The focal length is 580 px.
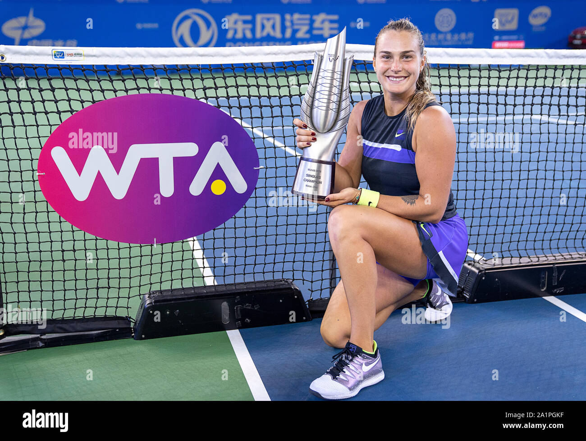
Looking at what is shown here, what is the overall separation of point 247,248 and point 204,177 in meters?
1.39

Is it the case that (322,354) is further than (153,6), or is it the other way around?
(153,6)

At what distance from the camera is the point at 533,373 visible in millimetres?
2971

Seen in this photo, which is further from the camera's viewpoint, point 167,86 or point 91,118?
point 167,86

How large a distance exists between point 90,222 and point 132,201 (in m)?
0.26

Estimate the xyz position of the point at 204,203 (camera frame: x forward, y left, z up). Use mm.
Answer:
(3389, 514, 97)

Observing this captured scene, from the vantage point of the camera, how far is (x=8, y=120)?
7.64 meters

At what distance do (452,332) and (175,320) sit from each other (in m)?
1.63

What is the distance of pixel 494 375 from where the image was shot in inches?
116

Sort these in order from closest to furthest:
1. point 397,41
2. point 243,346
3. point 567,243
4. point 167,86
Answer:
point 397,41 < point 243,346 < point 567,243 < point 167,86

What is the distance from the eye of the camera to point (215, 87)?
3.57 meters

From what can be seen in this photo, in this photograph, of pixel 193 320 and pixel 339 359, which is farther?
pixel 193 320

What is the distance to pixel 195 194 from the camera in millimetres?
3348

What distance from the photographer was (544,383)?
9.40 ft

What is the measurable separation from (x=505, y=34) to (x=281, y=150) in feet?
37.6

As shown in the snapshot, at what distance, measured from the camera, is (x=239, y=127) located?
3.33m

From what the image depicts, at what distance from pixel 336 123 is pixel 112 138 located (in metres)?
1.23

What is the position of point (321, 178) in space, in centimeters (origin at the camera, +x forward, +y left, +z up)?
(283, -14, 21)

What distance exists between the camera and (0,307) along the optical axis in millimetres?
3225

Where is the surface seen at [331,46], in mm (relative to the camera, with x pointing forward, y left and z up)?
(2676, -180, 802)

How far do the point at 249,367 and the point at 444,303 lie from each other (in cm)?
131

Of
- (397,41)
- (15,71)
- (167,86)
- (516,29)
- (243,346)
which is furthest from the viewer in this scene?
(516,29)

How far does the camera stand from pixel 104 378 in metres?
2.90
